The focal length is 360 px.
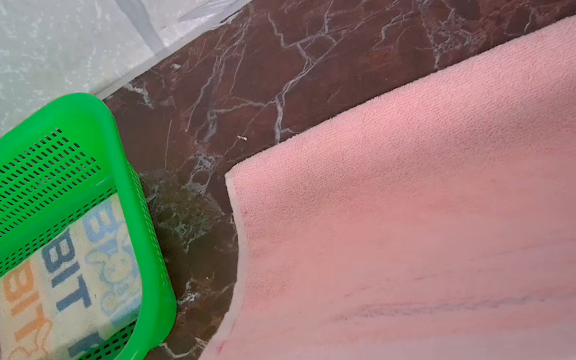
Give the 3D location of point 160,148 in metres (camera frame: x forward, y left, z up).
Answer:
(0.403, 0.150, 0.033)

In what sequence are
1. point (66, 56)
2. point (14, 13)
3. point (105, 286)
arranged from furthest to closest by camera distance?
point (66, 56) > point (14, 13) > point (105, 286)

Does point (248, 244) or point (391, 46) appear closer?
point (248, 244)

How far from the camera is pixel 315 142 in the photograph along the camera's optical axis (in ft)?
1.137

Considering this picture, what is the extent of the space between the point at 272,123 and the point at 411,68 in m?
0.135

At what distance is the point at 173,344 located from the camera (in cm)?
31.2

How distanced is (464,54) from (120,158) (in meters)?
0.312

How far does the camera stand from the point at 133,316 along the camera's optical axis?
30.7cm

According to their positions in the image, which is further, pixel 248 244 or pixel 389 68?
pixel 389 68

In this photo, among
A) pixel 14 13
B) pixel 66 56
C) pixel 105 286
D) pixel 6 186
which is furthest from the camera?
pixel 66 56

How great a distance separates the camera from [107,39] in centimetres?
44.5

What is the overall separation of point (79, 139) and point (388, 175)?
308 mm

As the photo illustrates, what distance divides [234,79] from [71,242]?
0.247 m

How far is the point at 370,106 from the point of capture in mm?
347

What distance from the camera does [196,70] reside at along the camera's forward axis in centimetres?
43.3

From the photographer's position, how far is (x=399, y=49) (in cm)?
37.7

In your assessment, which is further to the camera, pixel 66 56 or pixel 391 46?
pixel 66 56

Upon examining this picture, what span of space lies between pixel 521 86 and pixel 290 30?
220 millimetres

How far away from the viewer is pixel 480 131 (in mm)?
320

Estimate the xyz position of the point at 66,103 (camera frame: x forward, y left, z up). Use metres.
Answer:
(0.328, 0.217, 0.070)

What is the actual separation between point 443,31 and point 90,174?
388mm

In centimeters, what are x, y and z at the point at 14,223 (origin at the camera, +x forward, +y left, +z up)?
(38.6, 33.6, -4.9)

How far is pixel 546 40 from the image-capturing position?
0.335m
